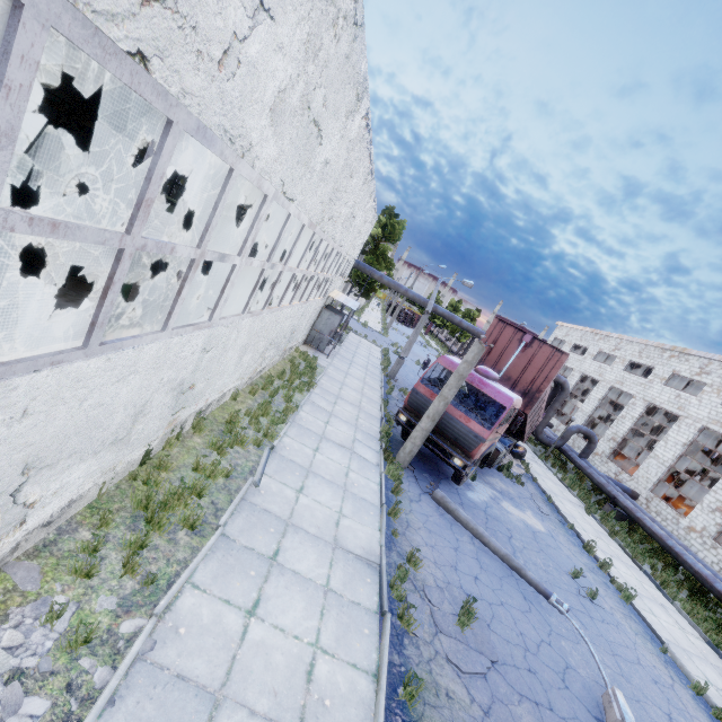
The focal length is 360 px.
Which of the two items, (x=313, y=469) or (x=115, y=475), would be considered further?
(x=313, y=469)

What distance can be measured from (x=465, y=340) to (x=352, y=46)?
5886 cm

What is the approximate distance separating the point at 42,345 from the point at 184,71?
113 inches

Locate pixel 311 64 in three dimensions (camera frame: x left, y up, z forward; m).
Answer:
(0.63, 3.83, 4.67)

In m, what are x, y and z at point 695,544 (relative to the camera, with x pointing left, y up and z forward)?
(-17.81, -9.76, 19.22)

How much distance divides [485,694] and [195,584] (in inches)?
191

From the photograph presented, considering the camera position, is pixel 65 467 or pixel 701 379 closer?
pixel 65 467

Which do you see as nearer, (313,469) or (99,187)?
(313,469)

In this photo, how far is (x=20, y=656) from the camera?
3.47 metres

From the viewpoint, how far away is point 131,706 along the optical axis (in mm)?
3559

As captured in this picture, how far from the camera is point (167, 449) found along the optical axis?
7000 millimetres

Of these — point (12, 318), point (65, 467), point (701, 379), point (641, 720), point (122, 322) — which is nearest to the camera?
point (65, 467)

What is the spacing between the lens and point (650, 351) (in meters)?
28.8

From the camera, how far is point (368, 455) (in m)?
11.2

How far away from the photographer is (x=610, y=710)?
6504mm

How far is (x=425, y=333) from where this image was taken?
253 ft

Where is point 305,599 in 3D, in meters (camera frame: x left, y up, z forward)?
(0.87, -3.70, 5.60)

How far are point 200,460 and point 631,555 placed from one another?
1771 cm

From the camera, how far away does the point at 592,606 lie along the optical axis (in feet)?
32.7

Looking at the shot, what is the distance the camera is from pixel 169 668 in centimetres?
398

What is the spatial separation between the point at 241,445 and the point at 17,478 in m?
4.84

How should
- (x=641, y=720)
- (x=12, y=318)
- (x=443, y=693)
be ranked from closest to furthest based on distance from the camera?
(x=443, y=693)
(x=641, y=720)
(x=12, y=318)

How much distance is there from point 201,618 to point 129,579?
1.04 m
